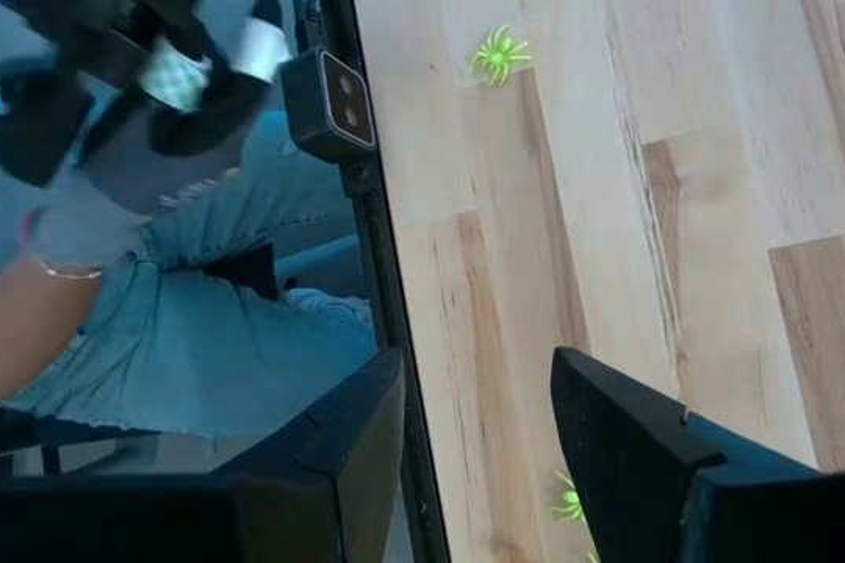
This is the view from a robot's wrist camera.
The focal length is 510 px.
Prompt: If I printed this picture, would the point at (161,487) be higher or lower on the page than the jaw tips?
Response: Lower

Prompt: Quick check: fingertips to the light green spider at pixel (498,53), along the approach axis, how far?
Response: 209 millimetres

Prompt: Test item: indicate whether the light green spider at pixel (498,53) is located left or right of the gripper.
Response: Right

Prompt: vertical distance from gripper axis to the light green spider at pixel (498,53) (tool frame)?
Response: 74 millimetres up

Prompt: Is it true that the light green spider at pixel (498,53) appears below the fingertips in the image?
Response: No

